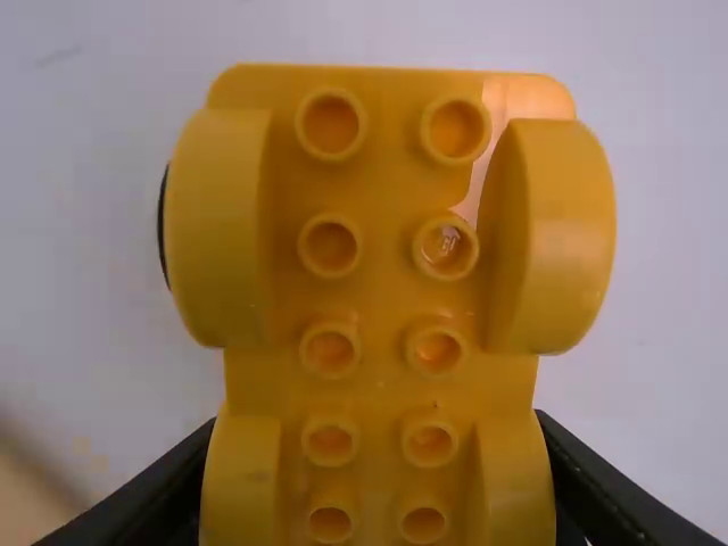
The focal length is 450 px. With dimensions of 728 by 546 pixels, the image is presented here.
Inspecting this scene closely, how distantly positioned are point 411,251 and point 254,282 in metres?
0.02

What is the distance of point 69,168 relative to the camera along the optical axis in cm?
16.0

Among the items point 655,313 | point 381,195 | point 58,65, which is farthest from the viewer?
point 655,313

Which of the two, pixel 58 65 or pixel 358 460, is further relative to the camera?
pixel 58 65

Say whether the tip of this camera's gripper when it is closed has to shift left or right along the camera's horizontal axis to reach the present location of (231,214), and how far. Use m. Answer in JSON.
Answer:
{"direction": "left", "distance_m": 0.018}

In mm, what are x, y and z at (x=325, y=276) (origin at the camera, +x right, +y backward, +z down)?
(-7, -61, 0)

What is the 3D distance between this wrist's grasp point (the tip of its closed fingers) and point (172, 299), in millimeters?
113

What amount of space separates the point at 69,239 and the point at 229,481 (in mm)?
144

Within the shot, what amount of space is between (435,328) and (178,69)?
5.67 inches

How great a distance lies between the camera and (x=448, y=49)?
0.16 meters

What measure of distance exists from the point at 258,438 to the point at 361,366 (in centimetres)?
1.9

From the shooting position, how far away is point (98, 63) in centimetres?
15.4

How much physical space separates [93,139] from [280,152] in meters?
0.14

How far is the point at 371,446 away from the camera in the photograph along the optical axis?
73mm

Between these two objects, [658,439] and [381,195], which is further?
[658,439]

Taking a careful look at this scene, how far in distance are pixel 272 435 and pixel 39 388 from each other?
0.530 feet

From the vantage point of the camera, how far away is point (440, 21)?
0.509 feet

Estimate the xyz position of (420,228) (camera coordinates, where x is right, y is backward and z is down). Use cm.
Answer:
(0.6, -6.1, -0.7)

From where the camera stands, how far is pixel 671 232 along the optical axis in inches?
6.84

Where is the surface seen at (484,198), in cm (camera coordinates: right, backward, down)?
(1.6, -6.3, -1.1)

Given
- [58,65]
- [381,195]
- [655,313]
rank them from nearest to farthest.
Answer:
1. [381,195]
2. [58,65]
3. [655,313]

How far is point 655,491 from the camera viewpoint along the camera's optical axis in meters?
0.20

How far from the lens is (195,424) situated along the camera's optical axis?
18.2 centimetres

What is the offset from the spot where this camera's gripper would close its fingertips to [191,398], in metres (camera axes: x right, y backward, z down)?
(-0.075, -0.085, 0.015)

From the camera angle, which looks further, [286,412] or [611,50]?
[611,50]

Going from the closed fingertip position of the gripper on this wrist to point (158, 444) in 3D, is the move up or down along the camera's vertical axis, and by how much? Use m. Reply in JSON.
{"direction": "down", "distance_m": 0.035}

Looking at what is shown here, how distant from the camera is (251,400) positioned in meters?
0.07
